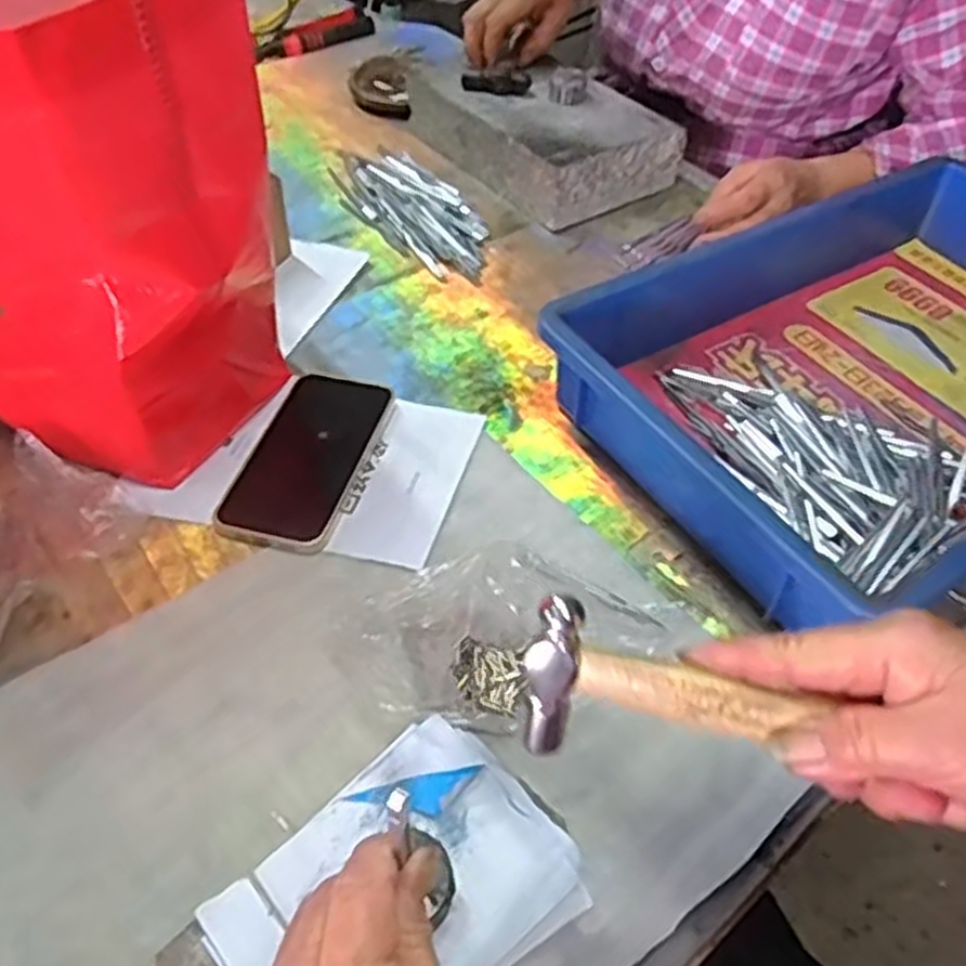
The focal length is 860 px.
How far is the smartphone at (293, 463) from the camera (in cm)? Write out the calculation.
Edges: (347, 380), (261, 546)
Physical size across the line of sight ≈ 12.4 cm
Size in the image = √((347 − 261)² + (546 − 380)²) = 187 px
Distance = focal length × physical size / size in the image = 860 × 12.4 / 187 = 57.0 cm
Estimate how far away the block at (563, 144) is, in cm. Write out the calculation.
Edges: (412, 67), (660, 191)
Physical size across the line of sight ≈ 27.2 cm
Size in the image = √((660 − 412)² + (191 − 67)²) = 277 px
Distance = focal length × physical size / size in the image = 860 × 27.2 / 277 = 84.4 cm
